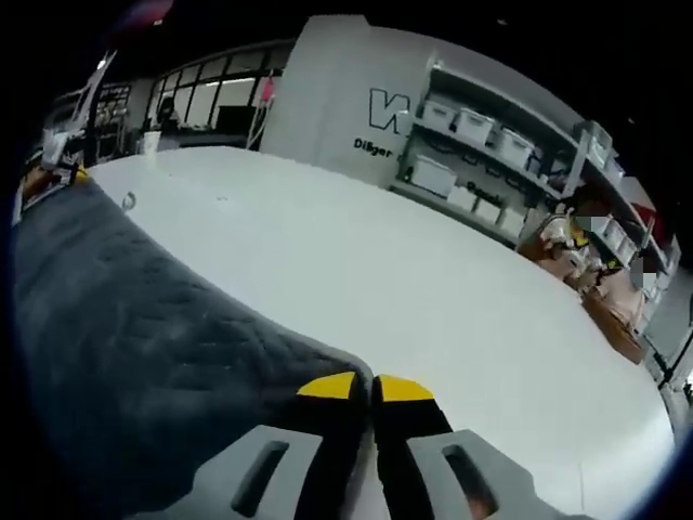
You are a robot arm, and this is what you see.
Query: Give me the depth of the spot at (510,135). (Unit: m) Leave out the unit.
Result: 1.294
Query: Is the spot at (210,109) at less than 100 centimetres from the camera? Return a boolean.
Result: False
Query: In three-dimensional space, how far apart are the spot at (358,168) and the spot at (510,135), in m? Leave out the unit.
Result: 1.607
